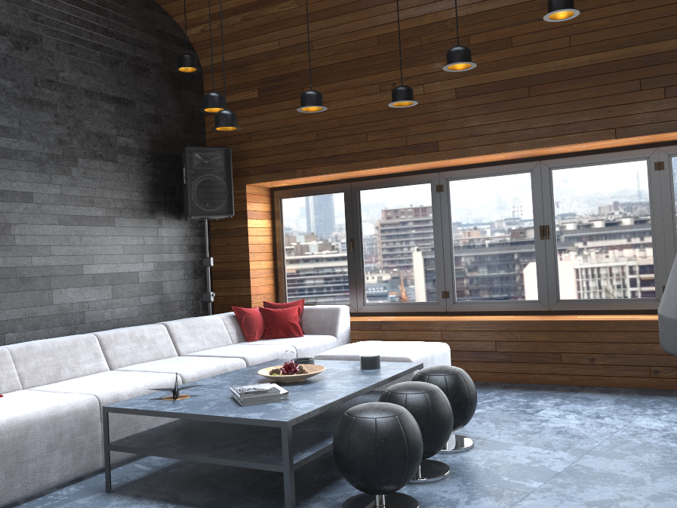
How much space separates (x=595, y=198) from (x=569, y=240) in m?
0.42

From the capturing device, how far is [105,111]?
19.7ft

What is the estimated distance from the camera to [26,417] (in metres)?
3.34

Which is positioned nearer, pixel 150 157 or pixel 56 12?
pixel 56 12

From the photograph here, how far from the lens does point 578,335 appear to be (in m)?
5.43

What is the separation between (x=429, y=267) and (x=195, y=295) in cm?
243

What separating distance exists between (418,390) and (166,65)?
4771mm

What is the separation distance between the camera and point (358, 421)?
2.88m

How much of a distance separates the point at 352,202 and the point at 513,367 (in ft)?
7.68

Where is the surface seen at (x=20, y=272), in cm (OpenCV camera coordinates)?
(-247, 15, 519)

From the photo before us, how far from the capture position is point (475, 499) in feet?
10.0

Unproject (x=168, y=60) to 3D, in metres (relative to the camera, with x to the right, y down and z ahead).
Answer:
(-1.73, -1.98, 6.78)

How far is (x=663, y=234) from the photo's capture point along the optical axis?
18.1 feet

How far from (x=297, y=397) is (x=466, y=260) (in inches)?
132

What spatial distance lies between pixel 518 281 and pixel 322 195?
2.24m

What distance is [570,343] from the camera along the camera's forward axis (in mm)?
5459

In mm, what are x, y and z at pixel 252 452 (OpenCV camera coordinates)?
(-401, 923, 3135)

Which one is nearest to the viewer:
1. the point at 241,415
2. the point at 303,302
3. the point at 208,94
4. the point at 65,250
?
the point at 241,415

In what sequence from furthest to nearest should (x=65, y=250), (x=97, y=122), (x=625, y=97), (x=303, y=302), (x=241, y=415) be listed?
(x=303, y=302) → (x=97, y=122) → (x=65, y=250) → (x=625, y=97) → (x=241, y=415)

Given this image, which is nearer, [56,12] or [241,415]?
[241,415]

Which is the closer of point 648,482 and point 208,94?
point 648,482

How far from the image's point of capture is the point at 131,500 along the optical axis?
3.28 meters

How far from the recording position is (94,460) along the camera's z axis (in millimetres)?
3675
